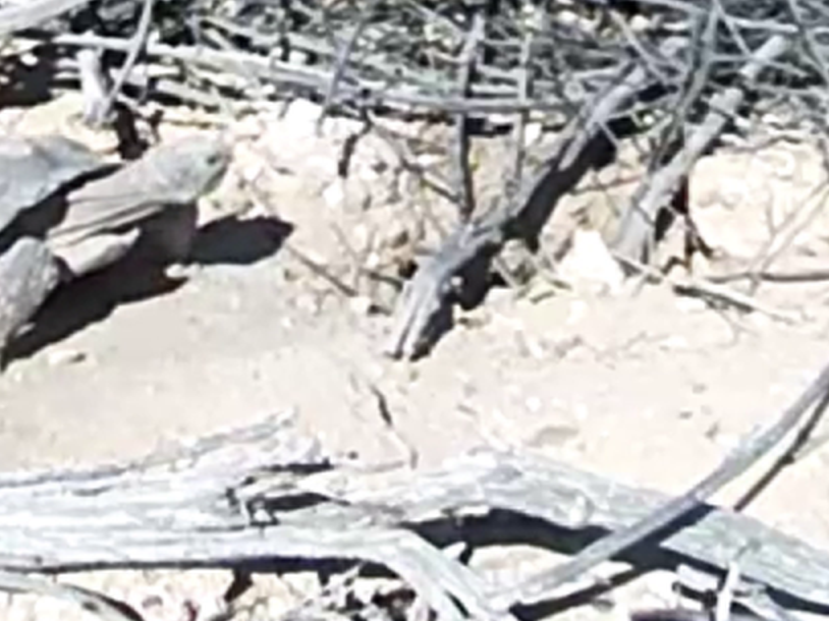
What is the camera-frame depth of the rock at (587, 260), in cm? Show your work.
Edge pixels: (556, 271), (624, 271)
True span parallel to the image plane ≈ 12.1 cm
Span in the image = 624 − 556 = 68 px
Focal length ≈ 2210 px
Distance from the camera = focal length × true span / span in the image = 2210 × 12.1 / 68 = 393.2 cm
